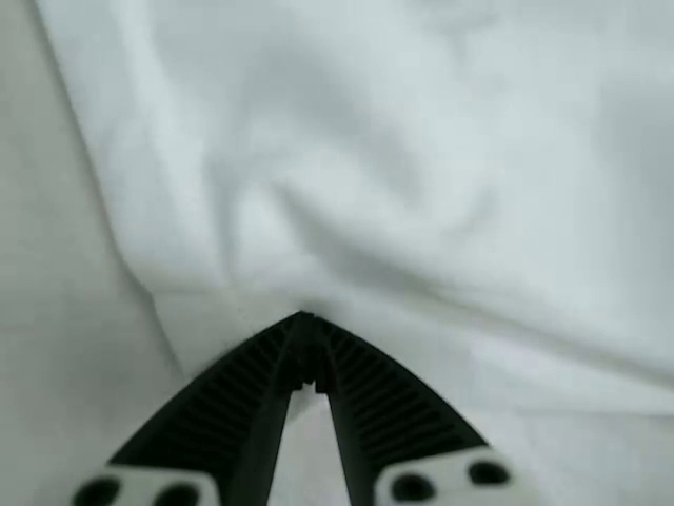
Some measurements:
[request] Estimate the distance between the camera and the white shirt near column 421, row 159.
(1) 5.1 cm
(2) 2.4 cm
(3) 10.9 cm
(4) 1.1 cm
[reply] (3) 10.9 cm
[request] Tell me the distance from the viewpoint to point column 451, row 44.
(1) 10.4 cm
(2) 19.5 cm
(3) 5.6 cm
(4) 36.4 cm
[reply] (1) 10.4 cm
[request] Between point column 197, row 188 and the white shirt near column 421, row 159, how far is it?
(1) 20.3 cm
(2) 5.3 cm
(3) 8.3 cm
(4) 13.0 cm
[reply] (2) 5.3 cm
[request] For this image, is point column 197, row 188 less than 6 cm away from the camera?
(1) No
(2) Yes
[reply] (1) No
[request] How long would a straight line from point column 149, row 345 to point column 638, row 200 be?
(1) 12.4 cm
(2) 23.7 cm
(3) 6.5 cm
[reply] (1) 12.4 cm
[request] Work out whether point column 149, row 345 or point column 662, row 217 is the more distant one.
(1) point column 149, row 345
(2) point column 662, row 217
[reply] (1) point column 149, row 345
